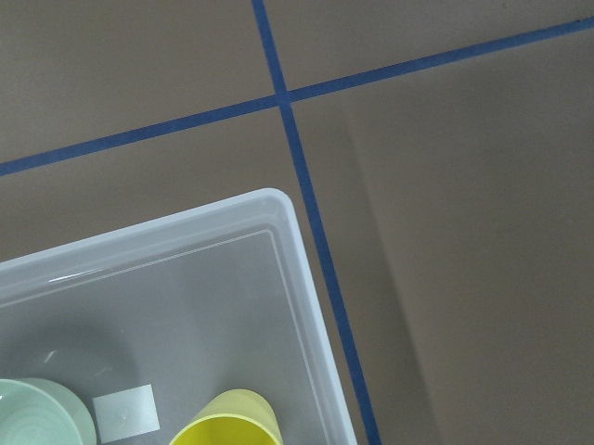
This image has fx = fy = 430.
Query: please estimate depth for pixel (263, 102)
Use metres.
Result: 0.353 m
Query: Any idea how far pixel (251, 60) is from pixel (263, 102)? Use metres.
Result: 0.037 m
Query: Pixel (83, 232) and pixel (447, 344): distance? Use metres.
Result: 0.301 m
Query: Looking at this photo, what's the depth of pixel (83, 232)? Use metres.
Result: 0.338 m
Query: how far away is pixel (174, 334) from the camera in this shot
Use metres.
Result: 0.334 m
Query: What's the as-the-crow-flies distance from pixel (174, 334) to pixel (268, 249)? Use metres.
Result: 0.098 m
